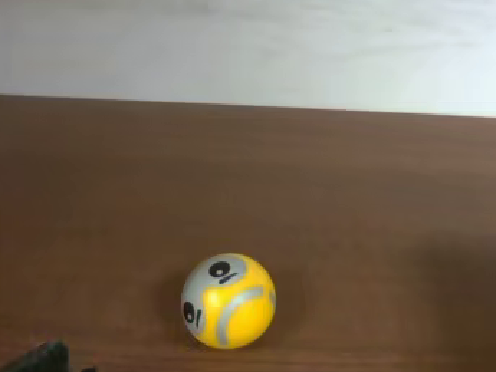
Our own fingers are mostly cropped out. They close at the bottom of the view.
Input: Would you say the yellow ball is less than 90 mm from the gripper's fingertips? (Y/N)
Output: N
